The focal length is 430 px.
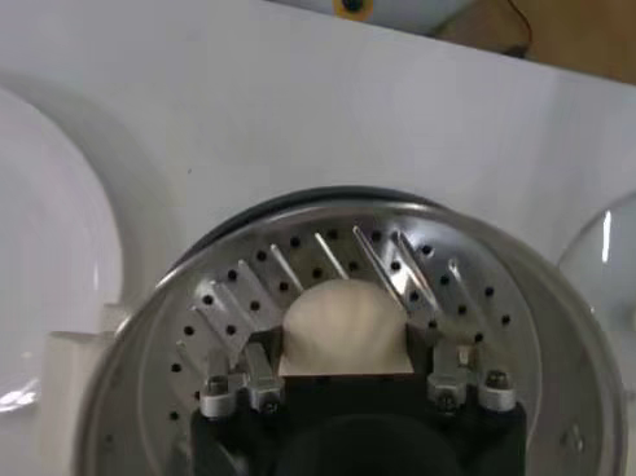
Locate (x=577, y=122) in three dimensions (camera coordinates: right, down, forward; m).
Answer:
(0.255, -0.114, 0.410)

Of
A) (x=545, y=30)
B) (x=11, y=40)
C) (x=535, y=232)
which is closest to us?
(x=11, y=40)

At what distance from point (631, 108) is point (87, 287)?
1.828 ft

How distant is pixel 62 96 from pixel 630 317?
2.002 ft

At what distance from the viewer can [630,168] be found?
422 mm

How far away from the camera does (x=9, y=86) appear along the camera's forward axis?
0.383 meters

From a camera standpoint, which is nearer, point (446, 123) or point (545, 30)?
point (446, 123)

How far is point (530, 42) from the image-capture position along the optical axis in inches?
45.84

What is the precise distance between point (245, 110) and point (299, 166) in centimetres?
7.0

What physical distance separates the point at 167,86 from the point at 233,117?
63 millimetres

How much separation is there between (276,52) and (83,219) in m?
0.231

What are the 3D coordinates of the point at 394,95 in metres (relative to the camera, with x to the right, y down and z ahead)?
(0.071, -0.133, 0.399)

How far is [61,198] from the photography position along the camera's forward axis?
0.397 meters

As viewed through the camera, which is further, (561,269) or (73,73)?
(561,269)

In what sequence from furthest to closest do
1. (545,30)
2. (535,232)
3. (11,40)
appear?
1. (545,30)
2. (535,232)
3. (11,40)

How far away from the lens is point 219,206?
0.414 meters

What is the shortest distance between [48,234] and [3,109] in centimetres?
11.2

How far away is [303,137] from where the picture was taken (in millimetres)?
404

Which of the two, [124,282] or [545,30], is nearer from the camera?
[124,282]

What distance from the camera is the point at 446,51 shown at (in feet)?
1.284

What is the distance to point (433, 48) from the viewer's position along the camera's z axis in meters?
0.391

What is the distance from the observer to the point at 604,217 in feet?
1.410

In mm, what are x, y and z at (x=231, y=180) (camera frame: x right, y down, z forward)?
(-81, -54, 410)
